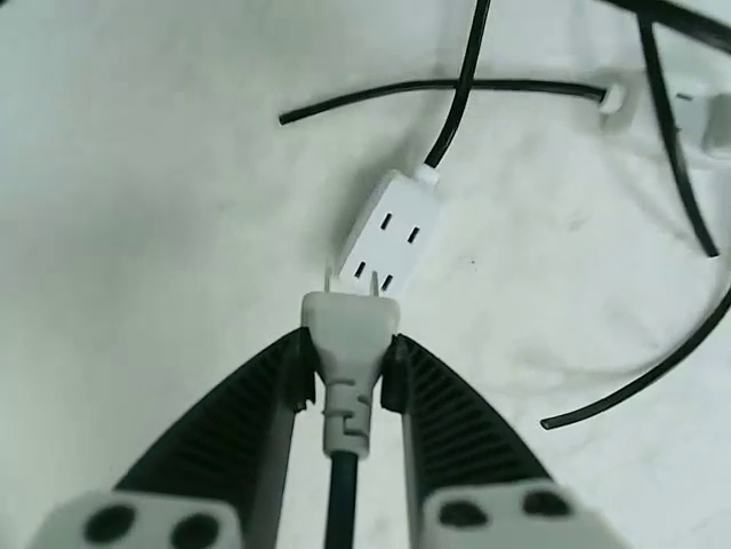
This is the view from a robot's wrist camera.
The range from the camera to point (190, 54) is 21.0 centimetres.
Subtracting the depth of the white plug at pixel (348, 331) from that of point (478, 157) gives 9.0 centimetres.
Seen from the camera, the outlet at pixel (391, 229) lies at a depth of 21.7 centimetres.
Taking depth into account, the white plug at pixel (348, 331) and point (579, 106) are 15.4 centimetres apart.
